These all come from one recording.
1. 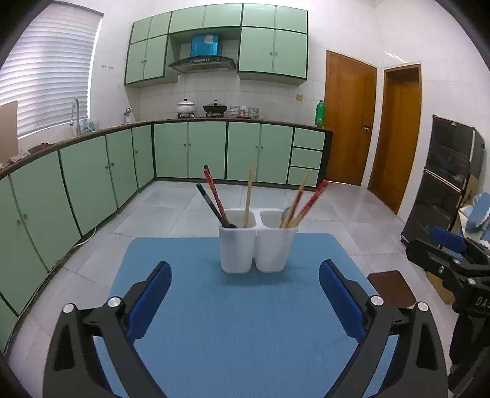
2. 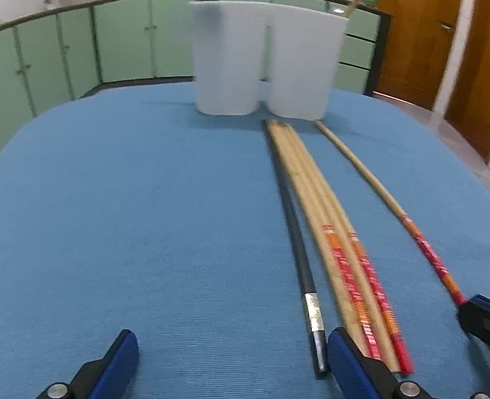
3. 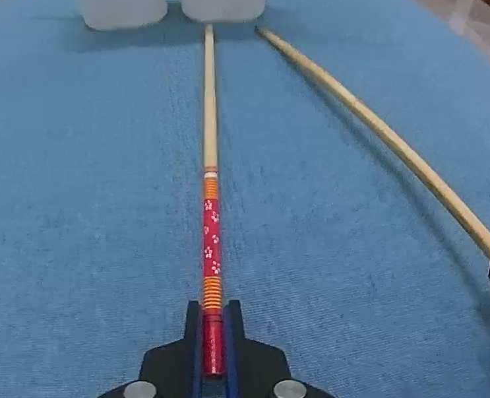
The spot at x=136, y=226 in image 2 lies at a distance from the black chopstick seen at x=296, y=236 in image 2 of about 9.5 centimeters.
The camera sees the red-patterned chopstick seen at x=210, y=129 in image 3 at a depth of 18.8 centimeters.
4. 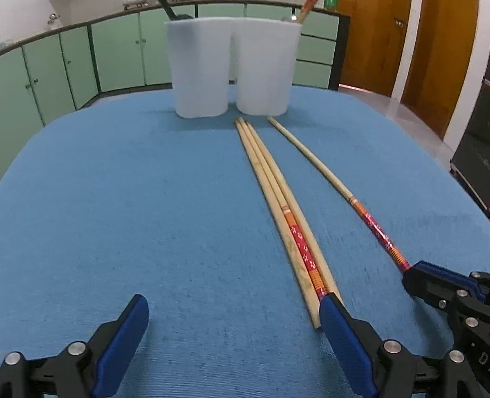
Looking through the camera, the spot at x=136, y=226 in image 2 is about 16.2 centimeters away.
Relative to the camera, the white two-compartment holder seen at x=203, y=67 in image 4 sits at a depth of 24.2 centimeters.
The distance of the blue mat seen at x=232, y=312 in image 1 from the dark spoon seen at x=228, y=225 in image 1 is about 15.9 centimeters.
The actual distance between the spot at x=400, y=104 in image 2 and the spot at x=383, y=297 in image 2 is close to 263.8 centimeters.
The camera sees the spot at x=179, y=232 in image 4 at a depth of 15.8 centimeters.
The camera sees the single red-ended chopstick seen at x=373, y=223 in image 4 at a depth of 17.2 centimeters.
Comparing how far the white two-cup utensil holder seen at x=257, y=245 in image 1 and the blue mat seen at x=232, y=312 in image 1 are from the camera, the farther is the white two-cup utensil holder.
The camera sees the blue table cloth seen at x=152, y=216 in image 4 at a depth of 16.8 centimeters.
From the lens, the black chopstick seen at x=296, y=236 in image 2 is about 16.1 centimeters away.
